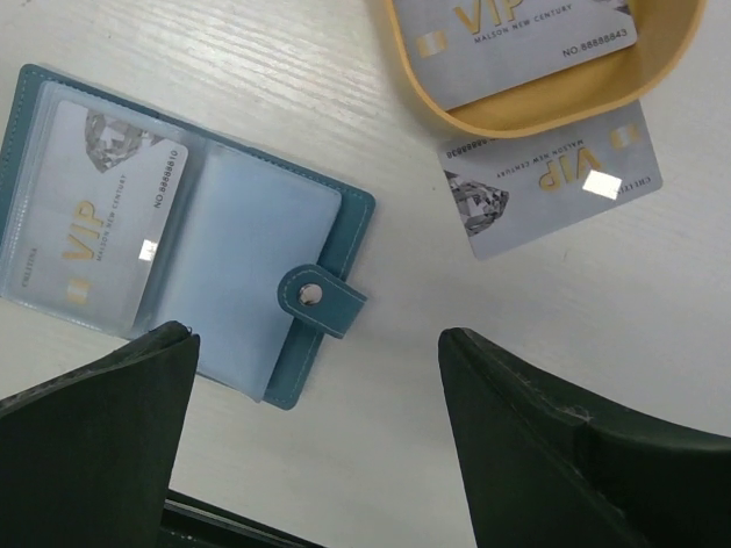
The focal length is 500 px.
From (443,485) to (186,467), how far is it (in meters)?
0.129

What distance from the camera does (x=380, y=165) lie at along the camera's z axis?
218 millimetres

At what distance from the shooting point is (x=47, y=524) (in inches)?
2.63

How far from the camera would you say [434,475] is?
253 millimetres

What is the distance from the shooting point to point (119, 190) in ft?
0.648

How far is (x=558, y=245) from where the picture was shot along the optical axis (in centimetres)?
23.0

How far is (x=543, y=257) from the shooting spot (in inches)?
9.08

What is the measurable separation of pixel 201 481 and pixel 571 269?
0.205 metres

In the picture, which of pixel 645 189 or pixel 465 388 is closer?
pixel 465 388

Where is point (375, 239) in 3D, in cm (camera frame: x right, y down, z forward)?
(0.4, -1.5, 22.5)

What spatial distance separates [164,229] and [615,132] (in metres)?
0.195

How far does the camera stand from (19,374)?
22.9 centimetres

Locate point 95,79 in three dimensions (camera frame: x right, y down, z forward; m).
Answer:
(-0.114, -0.083, 0.202)

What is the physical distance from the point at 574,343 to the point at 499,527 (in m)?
0.156

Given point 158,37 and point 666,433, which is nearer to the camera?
point 666,433

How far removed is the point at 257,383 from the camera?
211 mm

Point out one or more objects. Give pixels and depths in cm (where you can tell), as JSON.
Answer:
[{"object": "card holder", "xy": [171, 256], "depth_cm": 20.6}, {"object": "tray", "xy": [532, 117]}]

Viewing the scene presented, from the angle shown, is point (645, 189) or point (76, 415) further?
point (645, 189)
